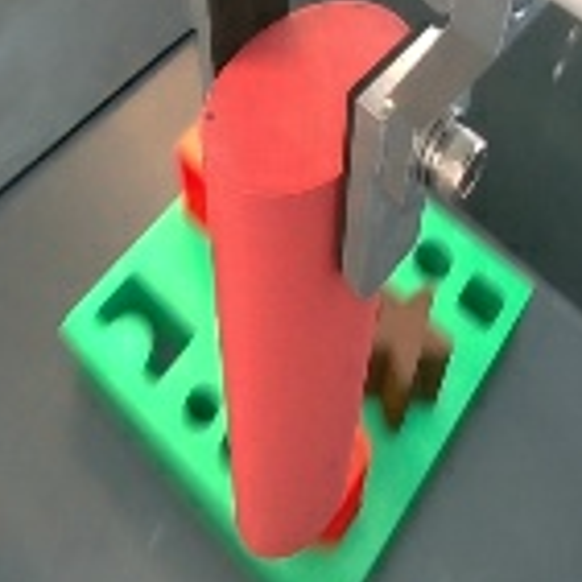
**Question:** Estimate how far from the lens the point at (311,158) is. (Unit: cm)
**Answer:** Its depth is about 12.6 cm.

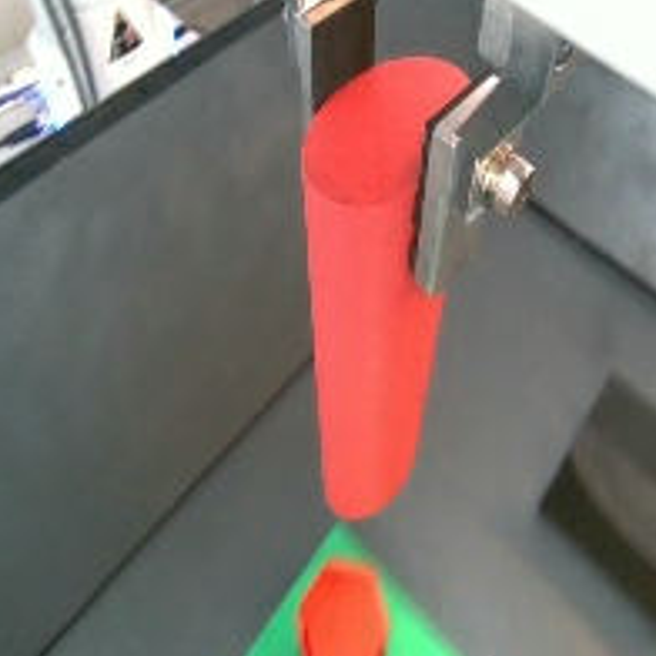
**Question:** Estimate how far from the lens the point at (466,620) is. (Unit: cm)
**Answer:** Its depth is about 38.1 cm.

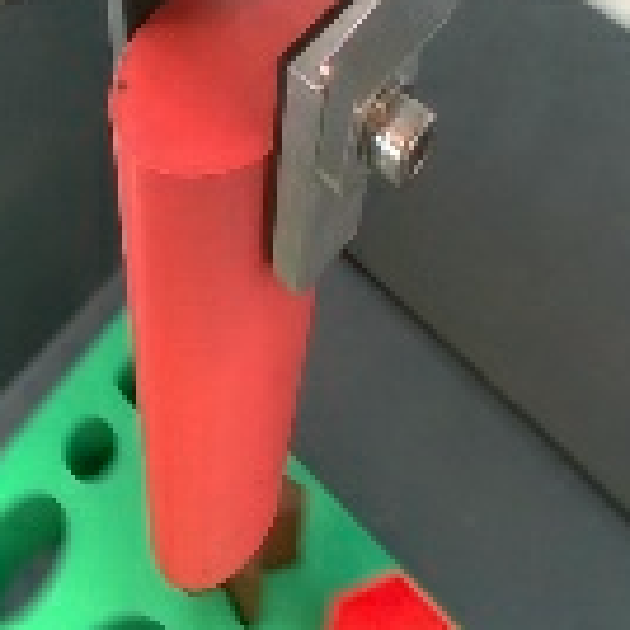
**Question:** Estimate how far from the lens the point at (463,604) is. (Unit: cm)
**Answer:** Its depth is about 38.7 cm.

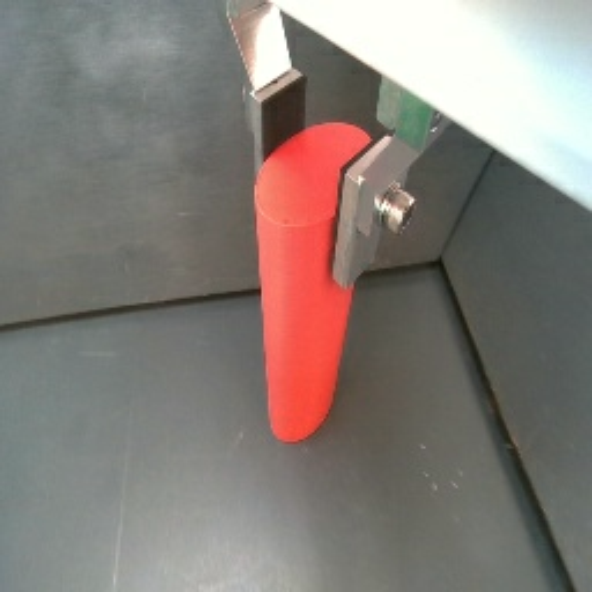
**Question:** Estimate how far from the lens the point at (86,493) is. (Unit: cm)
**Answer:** Its depth is about 22.9 cm.

